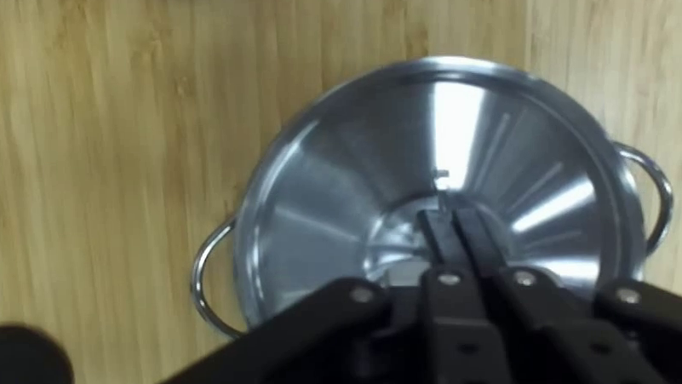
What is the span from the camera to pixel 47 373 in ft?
0.845

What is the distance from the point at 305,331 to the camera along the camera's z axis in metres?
0.108

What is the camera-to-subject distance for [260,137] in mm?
239

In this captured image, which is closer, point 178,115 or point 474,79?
point 474,79

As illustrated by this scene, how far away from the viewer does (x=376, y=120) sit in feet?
0.573

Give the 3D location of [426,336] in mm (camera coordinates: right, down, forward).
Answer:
(14, 24, 104)

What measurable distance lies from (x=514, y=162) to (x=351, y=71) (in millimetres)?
81

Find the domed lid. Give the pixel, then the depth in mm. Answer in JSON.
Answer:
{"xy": [342, 181], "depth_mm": 178}

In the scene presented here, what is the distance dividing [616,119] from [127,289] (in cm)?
20.3

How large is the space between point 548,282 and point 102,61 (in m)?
0.181

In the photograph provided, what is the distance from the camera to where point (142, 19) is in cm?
22.8

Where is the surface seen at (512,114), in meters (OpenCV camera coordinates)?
(0.048, -0.022, 0.173)

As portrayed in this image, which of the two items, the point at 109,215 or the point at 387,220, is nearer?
the point at 387,220

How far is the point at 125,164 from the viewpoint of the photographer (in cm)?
24.1

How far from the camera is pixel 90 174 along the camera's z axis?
242 millimetres

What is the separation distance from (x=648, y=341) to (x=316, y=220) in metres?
0.093

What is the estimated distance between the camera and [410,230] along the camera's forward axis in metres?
0.176
